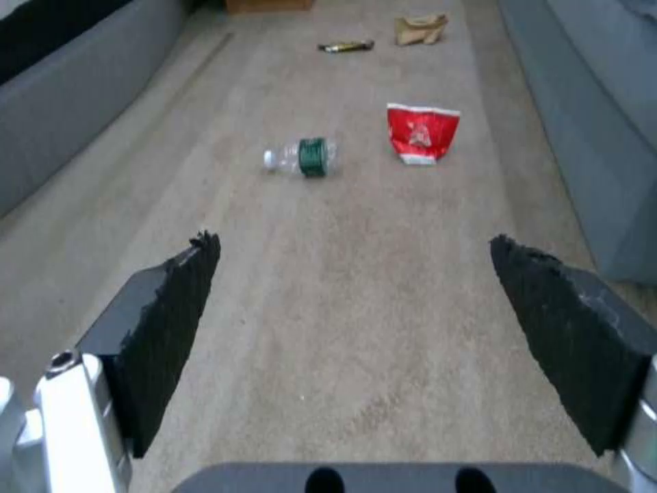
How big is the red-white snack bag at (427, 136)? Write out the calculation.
True size ≈ 14.0 cm
Edge pixels: (389, 132), (451, 139)
Apparent size = √((451 − 389)² + (139 − 132)²) = 62 px
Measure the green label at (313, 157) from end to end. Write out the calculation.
True size ≈ 6.1 cm
Edge pixels: (298, 157), (326, 157)
Apparent size = 326 − 298 = 28 px
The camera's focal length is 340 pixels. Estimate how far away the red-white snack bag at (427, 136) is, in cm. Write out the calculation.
Depth = focal length × true size ÷ apparent size = 340 × 14.0 ÷ 62 = 76.8 cm
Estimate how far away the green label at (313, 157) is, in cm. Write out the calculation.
Depth = focal length × true size ÷ apparent size = 340 × 6.1 ÷ 28 = 74.1 cm
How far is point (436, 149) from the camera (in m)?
0.759
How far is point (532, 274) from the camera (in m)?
0.102
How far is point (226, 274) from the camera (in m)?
0.625
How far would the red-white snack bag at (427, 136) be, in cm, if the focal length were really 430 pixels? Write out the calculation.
Depth = focal length × true size ÷ apparent size = 430 × 14.0 ÷ 62 = 97.1 cm
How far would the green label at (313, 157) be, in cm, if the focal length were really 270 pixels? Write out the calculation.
Depth = focal length × true size ÷ apparent size = 270 × 6.1 ÷ 28 = 58.8 cm
